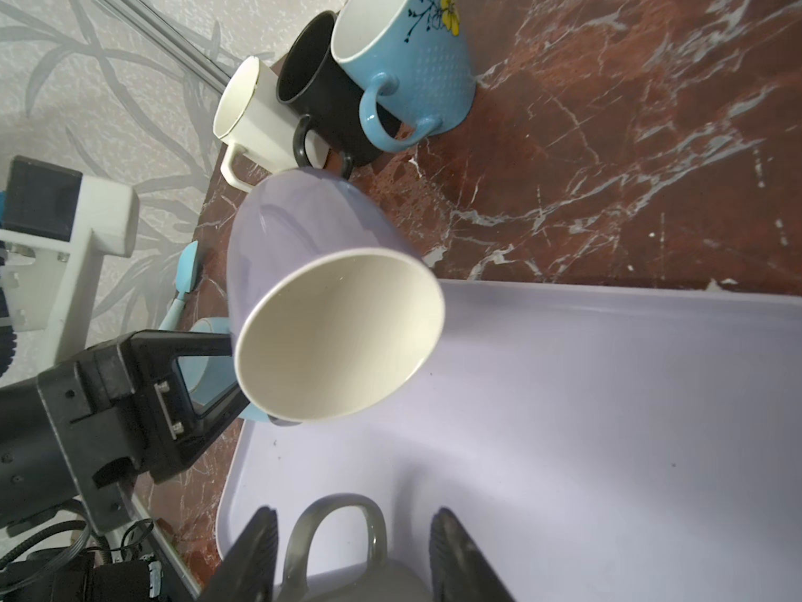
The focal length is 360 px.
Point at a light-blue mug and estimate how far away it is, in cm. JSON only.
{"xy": [398, 45], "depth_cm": 22.9}
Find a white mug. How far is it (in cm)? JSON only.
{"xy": [254, 122], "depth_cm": 35.1}
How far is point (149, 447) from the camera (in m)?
0.17
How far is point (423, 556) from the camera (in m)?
0.22
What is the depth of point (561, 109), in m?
0.24
